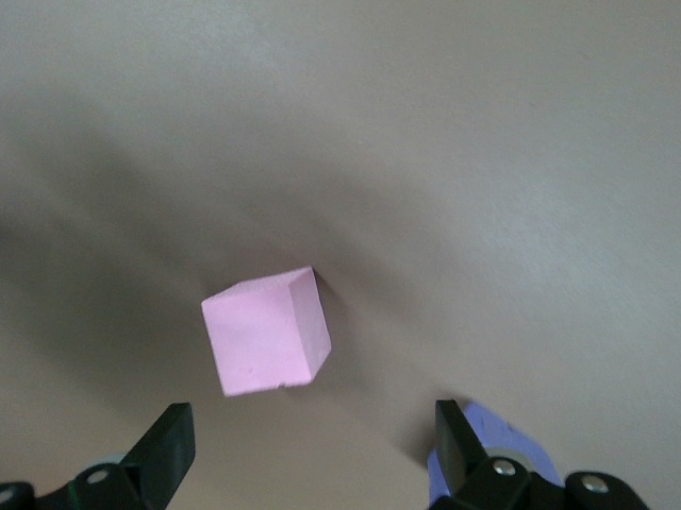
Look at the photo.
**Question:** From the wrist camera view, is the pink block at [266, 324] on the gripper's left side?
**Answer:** yes

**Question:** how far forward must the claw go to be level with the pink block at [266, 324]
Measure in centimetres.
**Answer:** 7.9 centimetres or so.

